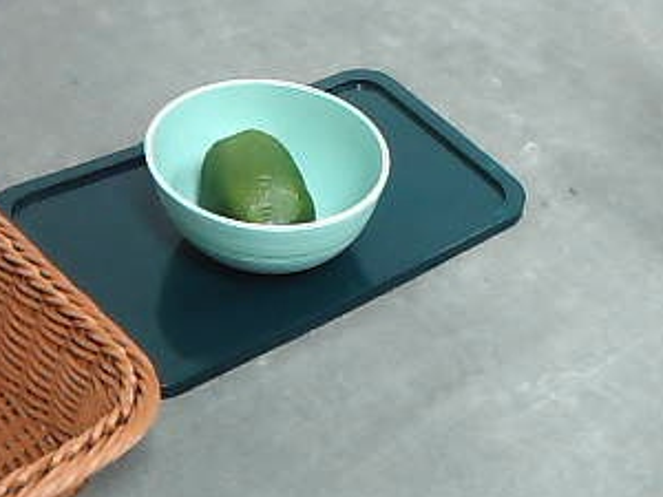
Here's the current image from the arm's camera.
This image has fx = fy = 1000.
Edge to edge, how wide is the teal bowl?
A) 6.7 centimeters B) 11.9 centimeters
B) 11.9 centimeters
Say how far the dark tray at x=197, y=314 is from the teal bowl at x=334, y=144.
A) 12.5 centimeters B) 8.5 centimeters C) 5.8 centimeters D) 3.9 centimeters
A) 12.5 centimeters
